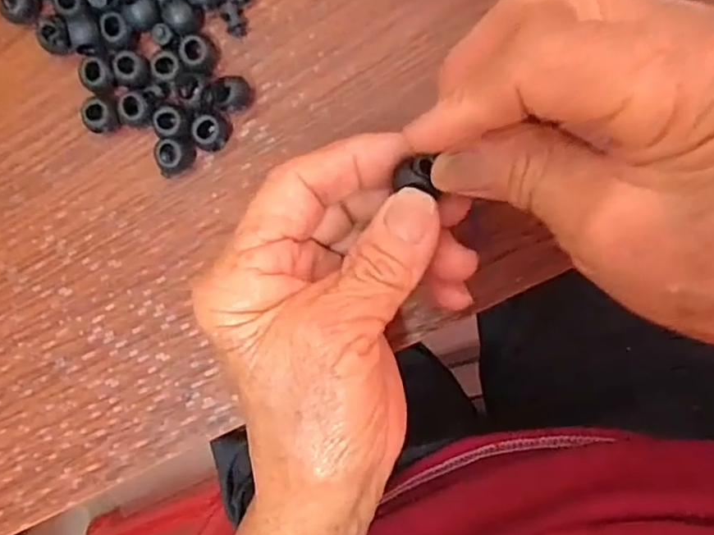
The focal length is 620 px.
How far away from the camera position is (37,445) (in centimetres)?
28.0

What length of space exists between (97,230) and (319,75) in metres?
0.119

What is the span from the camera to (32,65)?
277 mm

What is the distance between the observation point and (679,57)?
0.136 meters

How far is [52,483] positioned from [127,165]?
151 mm

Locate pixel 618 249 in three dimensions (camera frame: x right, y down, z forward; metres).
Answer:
(0.063, -0.004, 0.154)

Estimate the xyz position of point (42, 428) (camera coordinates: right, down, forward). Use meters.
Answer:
(-0.146, 0.075, 0.280)

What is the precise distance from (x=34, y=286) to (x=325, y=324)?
0.172 metres

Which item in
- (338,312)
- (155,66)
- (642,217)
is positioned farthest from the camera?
(155,66)

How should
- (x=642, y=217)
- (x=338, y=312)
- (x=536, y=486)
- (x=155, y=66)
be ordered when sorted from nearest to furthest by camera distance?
(x=642, y=217)
(x=338, y=312)
(x=155, y=66)
(x=536, y=486)

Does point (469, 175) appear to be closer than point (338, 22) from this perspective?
Yes

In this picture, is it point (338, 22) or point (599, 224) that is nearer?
point (599, 224)

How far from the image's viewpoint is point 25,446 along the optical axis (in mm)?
280

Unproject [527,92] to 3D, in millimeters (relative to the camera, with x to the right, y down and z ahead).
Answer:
(40, -41, 152)

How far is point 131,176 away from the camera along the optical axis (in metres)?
0.272

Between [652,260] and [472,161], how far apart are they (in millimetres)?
57

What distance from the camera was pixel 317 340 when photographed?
176mm

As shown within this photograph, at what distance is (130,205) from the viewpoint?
273 mm

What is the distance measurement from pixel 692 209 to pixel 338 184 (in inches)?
3.87

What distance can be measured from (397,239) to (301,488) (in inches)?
3.20

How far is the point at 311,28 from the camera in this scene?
26.7cm

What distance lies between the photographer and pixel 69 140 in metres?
0.276

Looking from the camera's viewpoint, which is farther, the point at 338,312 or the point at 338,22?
the point at 338,22
